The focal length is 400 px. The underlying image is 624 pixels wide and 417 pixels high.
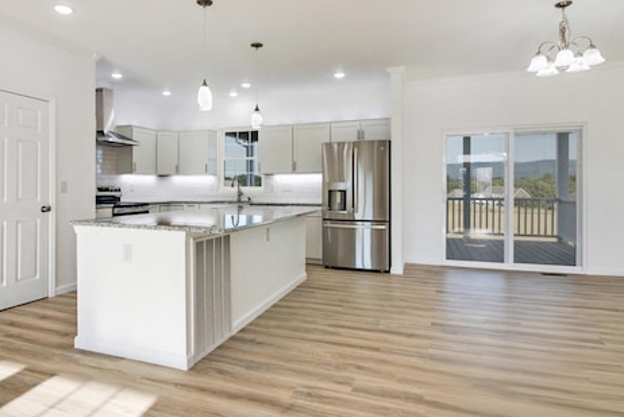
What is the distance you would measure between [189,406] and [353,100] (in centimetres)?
553

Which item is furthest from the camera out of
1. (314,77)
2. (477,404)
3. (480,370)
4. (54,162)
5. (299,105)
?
(299,105)

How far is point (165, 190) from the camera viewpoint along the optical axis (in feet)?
24.5

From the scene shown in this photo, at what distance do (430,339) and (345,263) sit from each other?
2712 millimetres

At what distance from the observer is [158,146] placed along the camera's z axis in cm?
697

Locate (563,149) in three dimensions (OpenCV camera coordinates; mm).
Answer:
(3462, -842, 5989)

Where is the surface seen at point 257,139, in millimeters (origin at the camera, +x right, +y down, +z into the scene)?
(-979, -1213, 6963)

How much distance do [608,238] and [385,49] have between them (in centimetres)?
393

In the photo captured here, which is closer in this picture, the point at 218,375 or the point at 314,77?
the point at 218,375

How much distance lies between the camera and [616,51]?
5.13m

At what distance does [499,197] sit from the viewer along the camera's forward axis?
6.13 m

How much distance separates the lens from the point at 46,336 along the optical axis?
10.00 ft

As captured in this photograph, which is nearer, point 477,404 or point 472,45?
point 477,404

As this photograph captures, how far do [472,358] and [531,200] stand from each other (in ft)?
12.6

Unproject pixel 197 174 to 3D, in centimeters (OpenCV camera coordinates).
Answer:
(-210, -62, 719)

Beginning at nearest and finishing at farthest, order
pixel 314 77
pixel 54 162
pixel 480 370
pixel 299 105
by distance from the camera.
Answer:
1. pixel 480 370
2. pixel 54 162
3. pixel 314 77
4. pixel 299 105

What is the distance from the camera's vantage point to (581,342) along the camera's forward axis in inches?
133

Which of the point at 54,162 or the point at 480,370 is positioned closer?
the point at 480,370

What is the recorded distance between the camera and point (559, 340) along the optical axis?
3406 mm

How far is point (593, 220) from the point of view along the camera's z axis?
5823mm

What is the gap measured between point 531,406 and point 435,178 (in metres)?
4.22

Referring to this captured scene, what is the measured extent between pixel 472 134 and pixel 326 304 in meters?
3.58

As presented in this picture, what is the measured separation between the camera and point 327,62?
5.14m
